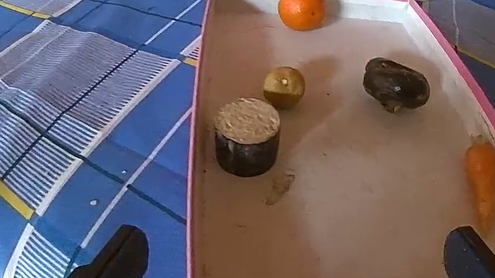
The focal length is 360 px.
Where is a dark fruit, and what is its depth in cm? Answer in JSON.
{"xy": [395, 84], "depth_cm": 21.9}
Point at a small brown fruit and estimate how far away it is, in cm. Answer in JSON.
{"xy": [283, 87], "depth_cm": 21.4}
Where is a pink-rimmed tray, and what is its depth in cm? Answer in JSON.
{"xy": [433, 163], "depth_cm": 21.3}
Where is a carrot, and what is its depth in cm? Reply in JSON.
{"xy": [484, 177], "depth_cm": 19.4}
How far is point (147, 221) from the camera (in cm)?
16.4
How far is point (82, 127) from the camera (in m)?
0.198
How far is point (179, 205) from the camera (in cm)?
17.4
